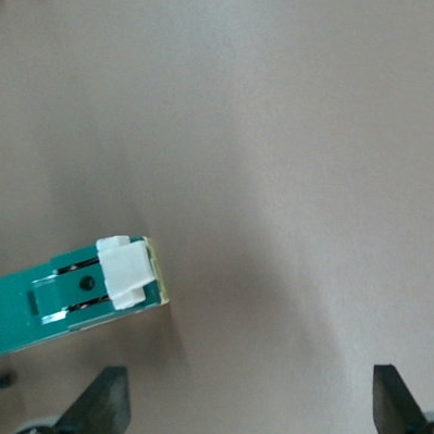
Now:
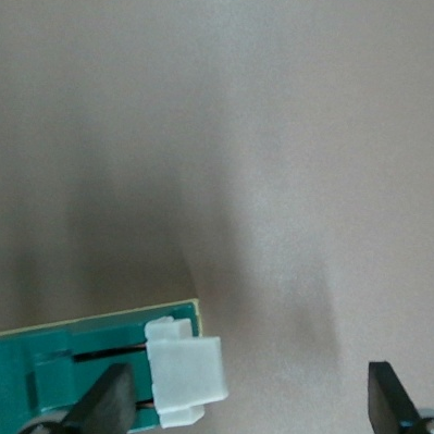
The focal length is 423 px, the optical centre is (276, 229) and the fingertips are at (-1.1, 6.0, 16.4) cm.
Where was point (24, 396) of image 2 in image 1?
[28, 307]
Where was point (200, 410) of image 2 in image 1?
[139, 294]
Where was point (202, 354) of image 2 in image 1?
[133, 253]
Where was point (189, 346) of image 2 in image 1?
[124, 250]
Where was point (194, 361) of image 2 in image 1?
[128, 259]
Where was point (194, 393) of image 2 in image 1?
[131, 280]
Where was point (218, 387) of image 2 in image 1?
[146, 273]
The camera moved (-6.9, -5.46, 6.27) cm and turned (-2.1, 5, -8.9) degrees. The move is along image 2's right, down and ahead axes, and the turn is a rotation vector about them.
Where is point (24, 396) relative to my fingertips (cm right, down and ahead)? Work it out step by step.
Match in image 1: (28, 307)
Lens distortion: small
With the camera's turn undone = (28, 307) rotated by (2.1, -5, 8.9) degrees = (-32, 251)
Disparity in y = 251 - 396 = -145 px
Pixels from centre = 251 - 229 = 22 px
Depth = (focal length * move down - pixels from centre * move ahead) / disparity = (423 * (-5.46) - 22 * 6.27) / (-145) = (-2309.58 - 137.94) / (-145) = -2447.52 / (-145) = 16.9 cm
Right of the camera: about -10.2 cm
Down from the camera: about 6.8 cm
Offset = (right, down, depth) - fingertips = (-10.2, 6.8, 16.9) - (-1.1, 6.0, 16.4) = (-9.1, 0.8, 0.5) cm
Between the fingers? no
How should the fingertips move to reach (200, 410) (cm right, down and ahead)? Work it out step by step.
Match in image 1: (139, 294)
Lens distortion: small
With the camera's turn undone = (139, 294) rotated by (2.1, -5, 8.9) degrees = (90, 255)
Disparity in y = 255 - 410 = -155 px
Pixels from centre = 255 - 229 = 26 px
Depth = (focal length * move down - pixels from centre * move ahead) / disparity = (423 * (-5.46) - 26 * 6.27) / (-155) = (-2309.58 - 163.02) / (-155) = -2472.6 / (-155) = 16.0 cm
Right of the camera = (x - centre x) * depth / focal length = (200 - 276) * 16.0 / 423 = -2.9 cm
Down from the camera = (y - centre y) * depth / focal length = (410 - 229) * 16.0 / 423 = 6.8 cm
Offset = (right, down, depth) - fingertips = (-2.9, 6.8, 16.0) - (-1.1, 6.0, 16.4) = (-1.8, 0.8, -0.4) cm
Between the fingers? yes
